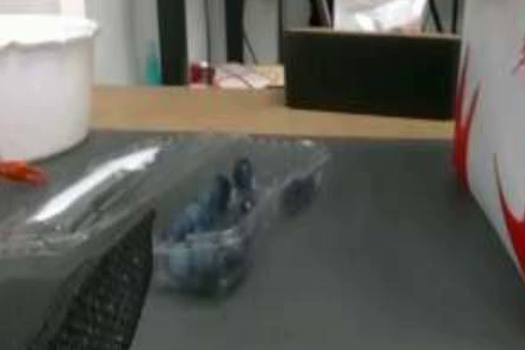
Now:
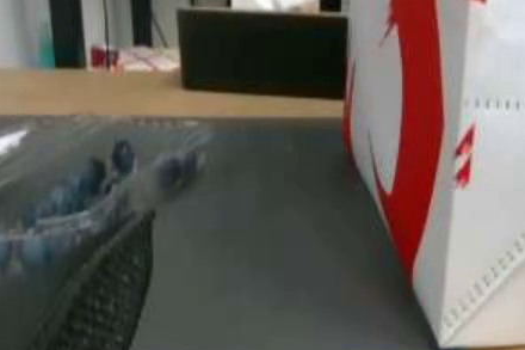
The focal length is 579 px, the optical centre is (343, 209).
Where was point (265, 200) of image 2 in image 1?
[382, 220]
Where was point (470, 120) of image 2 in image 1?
out of view
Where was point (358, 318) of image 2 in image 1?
[492, 344]
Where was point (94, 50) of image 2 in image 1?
[194, 67]
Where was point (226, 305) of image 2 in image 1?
[359, 324]
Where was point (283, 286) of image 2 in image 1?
[412, 307]
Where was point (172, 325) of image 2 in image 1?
[311, 341]
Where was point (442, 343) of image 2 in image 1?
out of view
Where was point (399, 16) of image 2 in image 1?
out of view
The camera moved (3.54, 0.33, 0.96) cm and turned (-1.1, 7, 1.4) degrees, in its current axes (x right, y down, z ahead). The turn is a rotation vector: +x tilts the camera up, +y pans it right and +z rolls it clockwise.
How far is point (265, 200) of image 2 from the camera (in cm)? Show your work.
In image 1: (382, 220)
Lens distortion: small
Without the rotation = (382, 220) rotated by (1.1, -7, -1.4) degrees = (311, 209)
Disparity in x = 311 − 265 = 46 px
Pixels from centre = 311 − 343 = -32 px
Depth = (focal length × move right − pixels from centre × move ahead) / disparity = (579 × 3.54 − (-32) × 0.96) / 46 = (2049.66 − (-30.72)) / 46 = 2080.38 / 46 = 45.2 cm
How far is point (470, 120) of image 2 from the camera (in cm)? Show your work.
In image 1: out of view, so can't triangulate
Depth ≈ 25.7 cm
